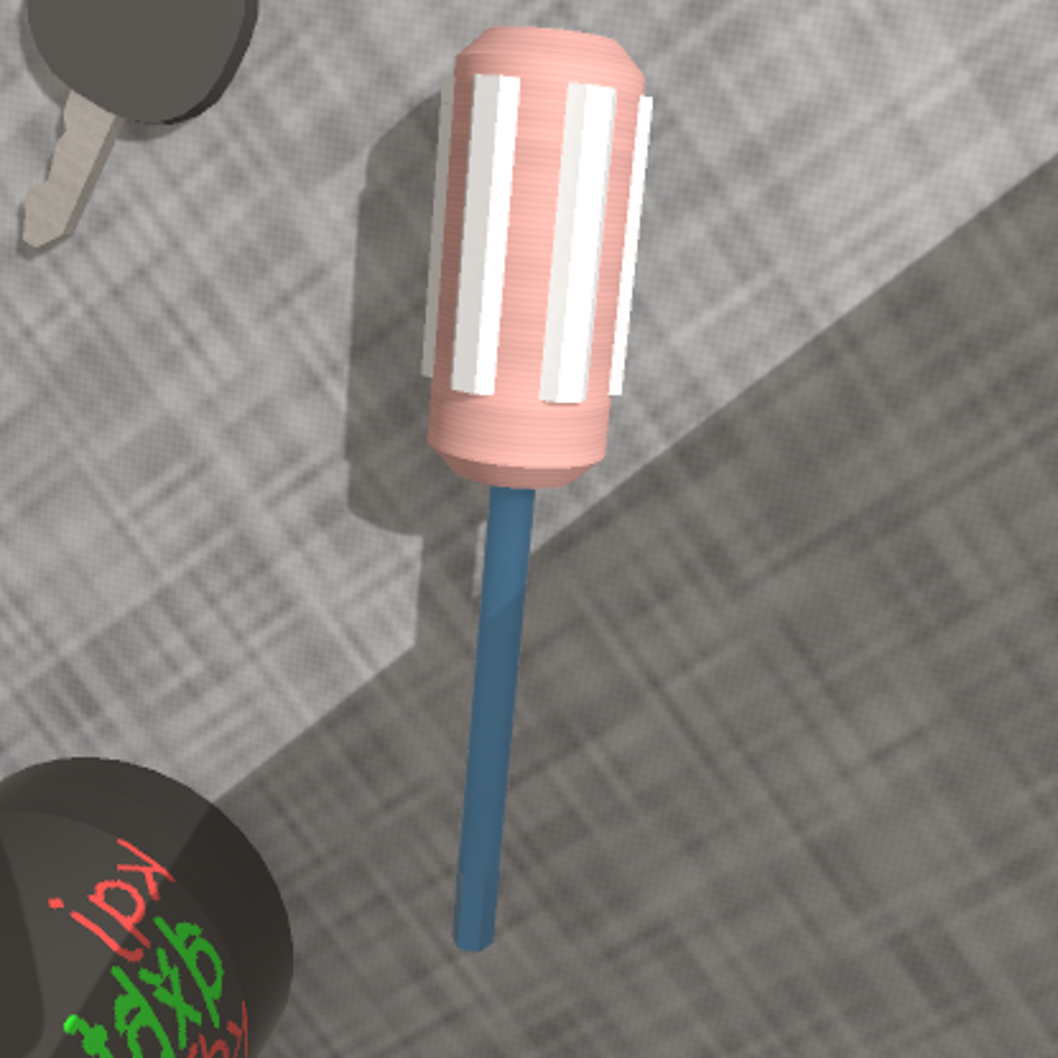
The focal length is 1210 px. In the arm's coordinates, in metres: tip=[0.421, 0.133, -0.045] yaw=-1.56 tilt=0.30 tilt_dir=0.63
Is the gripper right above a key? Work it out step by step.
Key: pixel (131, 26)
Where the gripper would land: (627, 608)
Error right in the image ≈ -0.055 m
Error up in the image ≈ 0.067 m
Image right, in the arm's axes = (cos(yaw), sin(yaw)) = (cos(-1.56), sin(-1.56)) = (0.011, -1.000)
Image up, in the arm's axes = (-sin(yaw), cos(yaw)) = (1.000, 0.011)
Move = error right × image right + error up × image up = -0.055 × (0.011, -1.000) + 0.067 × (1.000, 0.011) = (0.066, 0.056) m
Goal = tip + move = (0.421, 0.133) + (0.066, 0.056) = (0.487, 0.189) m
Length of the move = √(0.066² + 0.056²) = 0.087 m
Lined up (within 0.02 m)? 0.087 ≥ 0.02, so no
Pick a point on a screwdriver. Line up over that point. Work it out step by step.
Screwdriver: pixel (526, 340)
Where the gripper would land: (627, 608)
Error right in the image ≈ -0.008 m
Error up in the image ≈ 0.034 m
Image right, in the arm's axes = (cos(yaw), sin(yaw)) = (cos(-1.56), sin(-1.56)) = (0.011, -1.000)
Image up, in the arm's axes = (-sin(yaw), cos(yaw)) = (1.000, 0.011)
Move = error right × image right + error up × image up = -0.008 × (0.011, -1.000) + 0.034 × (1.000, 0.011) = (0.034, 0.008) m
Goal = tip + move = (0.421, 0.133) + (0.034, 0.008) = (0.455, 0.141) m
Length of the move = √(0.034² + 0.008²) = 0.035 m
Lined up before the move (within 0.02 m)? 0.035 ≥ 0.02, so no
